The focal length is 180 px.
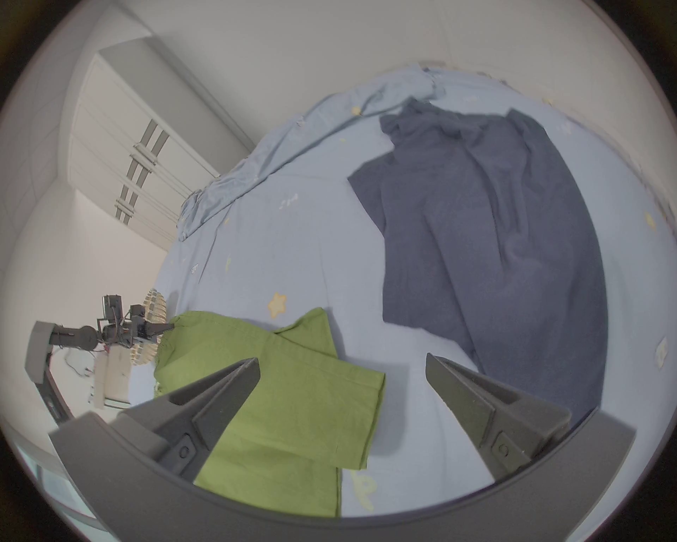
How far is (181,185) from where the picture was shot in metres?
1.060

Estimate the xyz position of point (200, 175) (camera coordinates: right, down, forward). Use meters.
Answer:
(-0.988, -0.688, 1.026)

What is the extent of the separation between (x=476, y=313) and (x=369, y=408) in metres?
0.114

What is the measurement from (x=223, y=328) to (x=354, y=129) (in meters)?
0.564

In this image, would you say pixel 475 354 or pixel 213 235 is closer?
pixel 475 354

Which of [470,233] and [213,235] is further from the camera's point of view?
[213,235]

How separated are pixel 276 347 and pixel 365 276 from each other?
13.2cm

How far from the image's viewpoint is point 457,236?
0.529 feet

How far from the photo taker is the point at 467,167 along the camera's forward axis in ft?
0.644

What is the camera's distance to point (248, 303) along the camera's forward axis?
28.6cm

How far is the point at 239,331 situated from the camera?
0.756 feet

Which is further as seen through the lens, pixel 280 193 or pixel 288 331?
pixel 280 193

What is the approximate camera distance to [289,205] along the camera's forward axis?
369mm

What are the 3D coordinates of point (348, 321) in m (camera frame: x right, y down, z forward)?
(0.011, 0.054, 0.192)

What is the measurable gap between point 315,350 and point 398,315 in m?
0.092

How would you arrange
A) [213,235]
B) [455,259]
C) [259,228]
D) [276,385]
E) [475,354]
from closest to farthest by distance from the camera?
[475,354] → [455,259] → [276,385] → [259,228] → [213,235]

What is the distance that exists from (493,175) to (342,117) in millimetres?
477

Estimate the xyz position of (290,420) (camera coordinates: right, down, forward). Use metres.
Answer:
(-0.046, 0.145, 0.144)

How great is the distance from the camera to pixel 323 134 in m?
0.469

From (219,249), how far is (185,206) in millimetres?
854

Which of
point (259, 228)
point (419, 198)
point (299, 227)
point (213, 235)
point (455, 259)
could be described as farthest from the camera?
point (213, 235)

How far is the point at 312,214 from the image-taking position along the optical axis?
12.36 inches

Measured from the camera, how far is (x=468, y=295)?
13.3 cm
